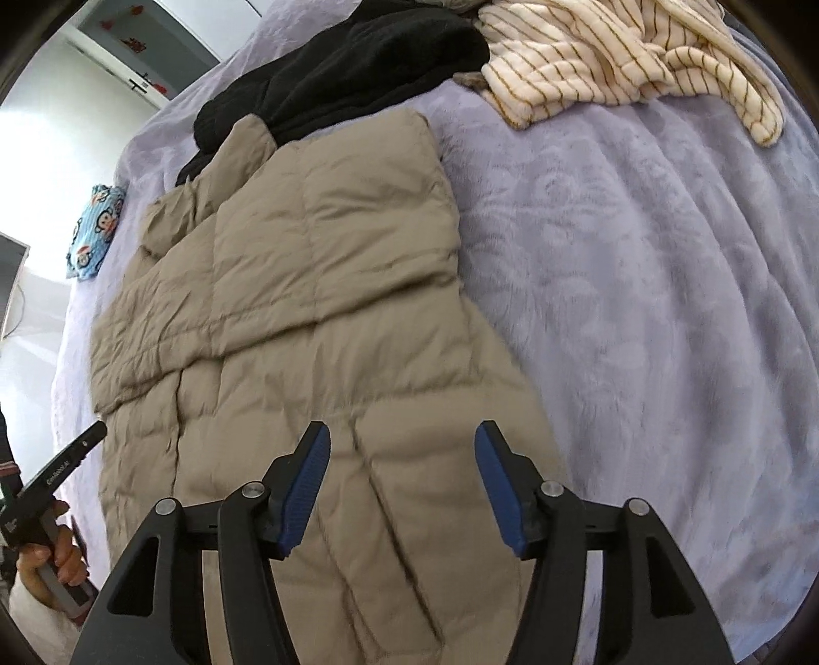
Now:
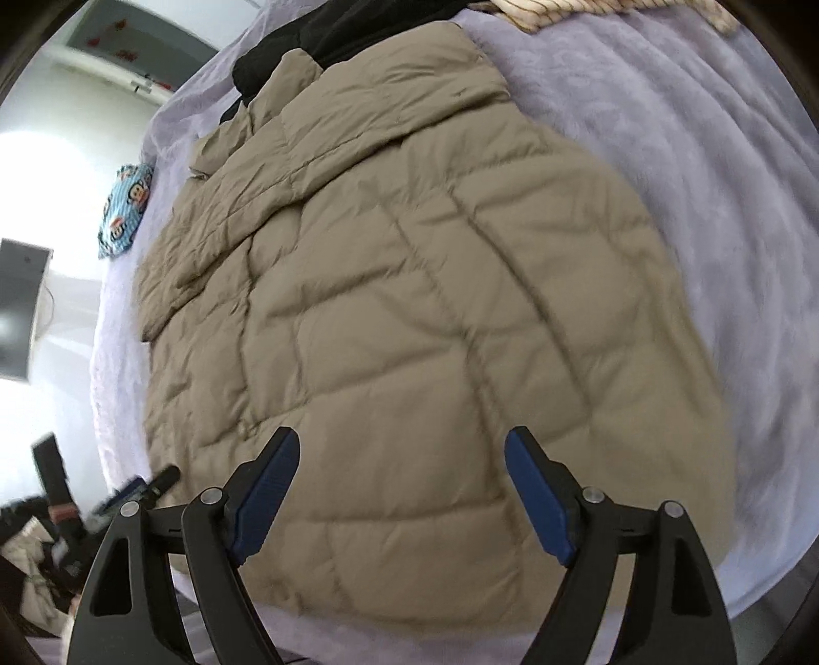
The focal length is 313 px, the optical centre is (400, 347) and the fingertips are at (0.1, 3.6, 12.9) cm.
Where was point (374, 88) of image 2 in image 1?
[303, 222]
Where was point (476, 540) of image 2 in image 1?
out of view
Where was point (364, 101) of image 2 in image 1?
[285, 248]
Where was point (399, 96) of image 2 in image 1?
[325, 248]
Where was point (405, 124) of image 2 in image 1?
[321, 305]
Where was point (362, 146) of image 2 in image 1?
[273, 325]
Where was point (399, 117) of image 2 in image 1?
[316, 289]
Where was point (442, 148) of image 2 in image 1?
[352, 360]
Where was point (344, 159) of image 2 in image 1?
[256, 334]
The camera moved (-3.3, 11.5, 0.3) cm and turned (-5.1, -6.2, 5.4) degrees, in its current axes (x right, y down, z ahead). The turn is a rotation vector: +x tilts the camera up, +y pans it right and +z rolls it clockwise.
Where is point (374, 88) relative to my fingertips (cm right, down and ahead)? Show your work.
Same point in image 1: (303, 222)
Lens distortion: too large to triangulate
Depth ~ 18.9 cm
Right of the camera ~ -2.1 cm
Down from the camera ~ -21.1 cm
From the fingertips = (right, down, depth) - fingertips = (-2.1, -21.1, 18.9) - (0.1, 3.6, 12.9) = (-2.2, -24.7, 6.0) cm
Is that point where the fingertips would close? no
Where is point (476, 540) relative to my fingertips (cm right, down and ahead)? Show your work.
Same point in image 1: out of view, so can't triangulate
Depth ~ 11.4 cm
Right of the camera ~ 3.3 cm
Down from the camera ~ 8.4 cm
From the fingertips = (right, down, depth) - fingertips = (3.3, 8.4, 11.4) - (0.1, 3.6, 12.9) = (3.2, 4.8, -1.5) cm
Is that point where the fingertips would close? no
